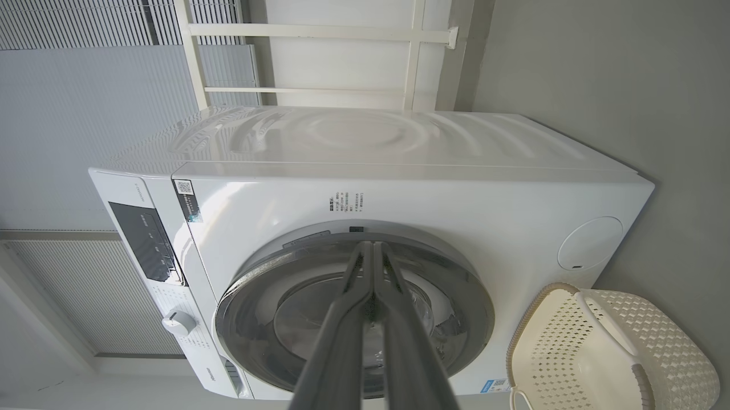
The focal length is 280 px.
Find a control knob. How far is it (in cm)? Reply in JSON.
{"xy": [179, 324], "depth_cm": 47.8}
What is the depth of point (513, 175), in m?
0.37
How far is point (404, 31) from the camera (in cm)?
90.1
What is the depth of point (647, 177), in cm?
39.5
